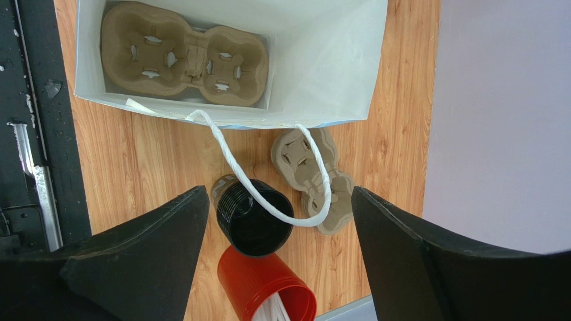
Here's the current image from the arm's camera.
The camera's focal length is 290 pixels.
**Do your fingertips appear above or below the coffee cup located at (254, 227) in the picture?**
above

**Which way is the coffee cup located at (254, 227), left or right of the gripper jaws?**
left

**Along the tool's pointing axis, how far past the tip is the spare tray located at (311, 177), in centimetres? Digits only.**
20.5

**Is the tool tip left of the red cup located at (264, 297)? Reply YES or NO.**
NO

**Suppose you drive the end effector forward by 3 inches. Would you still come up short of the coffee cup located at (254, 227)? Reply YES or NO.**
YES

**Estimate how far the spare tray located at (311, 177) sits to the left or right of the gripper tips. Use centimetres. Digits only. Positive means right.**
+5.0

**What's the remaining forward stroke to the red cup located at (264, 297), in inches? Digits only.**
0.7

